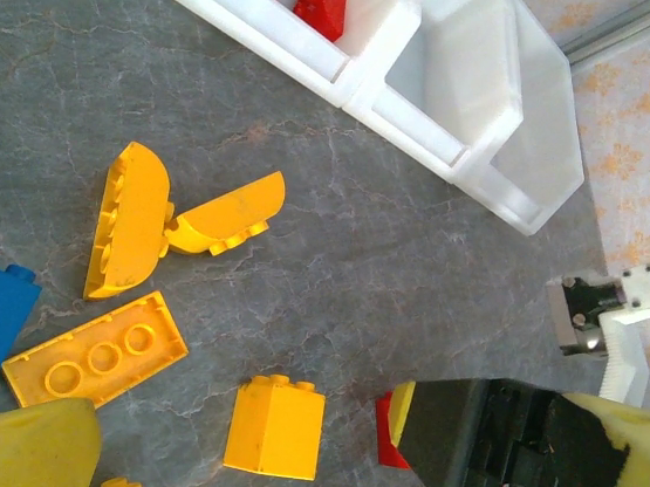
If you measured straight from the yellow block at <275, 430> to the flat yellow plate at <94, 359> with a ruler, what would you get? 8.3cm
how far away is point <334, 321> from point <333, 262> 3.7cm
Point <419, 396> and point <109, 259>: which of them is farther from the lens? point <419, 396>
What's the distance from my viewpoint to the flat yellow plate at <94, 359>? 18.1cm
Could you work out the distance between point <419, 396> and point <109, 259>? 15.6cm
